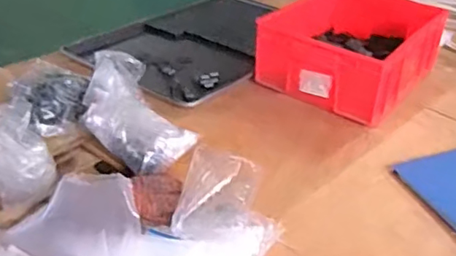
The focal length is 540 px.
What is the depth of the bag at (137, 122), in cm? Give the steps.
Edges: (95, 53), (177, 160)
Actual size ≈ 23.7 cm
Apparent size = √((177 - 95)² + (160 - 53)²) = 135 px
Depth = focal length × actual size / apparent size = 540 × 23.7 / 135 = 94.8 cm
